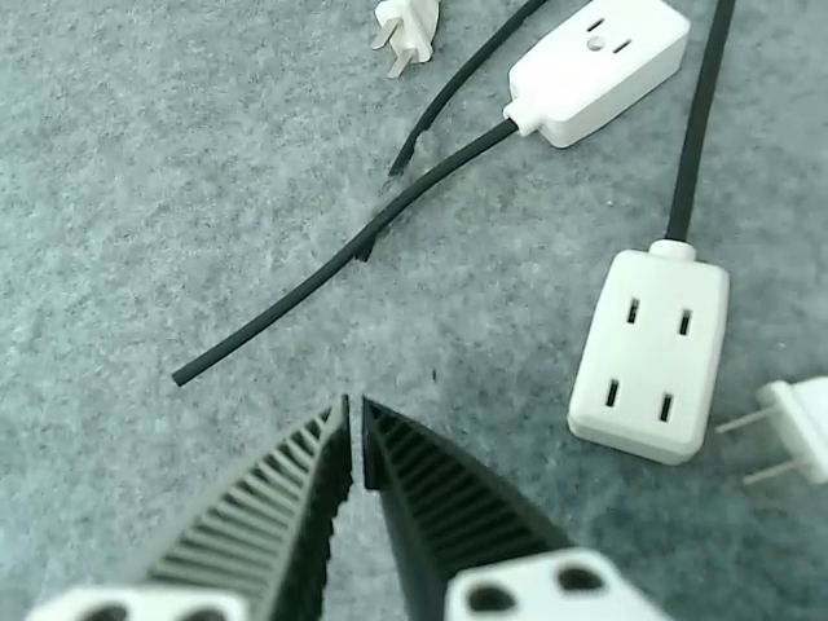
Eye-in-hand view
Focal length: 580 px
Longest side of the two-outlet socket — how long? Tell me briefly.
Roughly 5.7 cm at its longest.
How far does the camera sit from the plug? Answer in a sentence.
It's about 13.8 cm away.
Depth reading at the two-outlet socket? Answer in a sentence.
The depth is 14.0 cm.
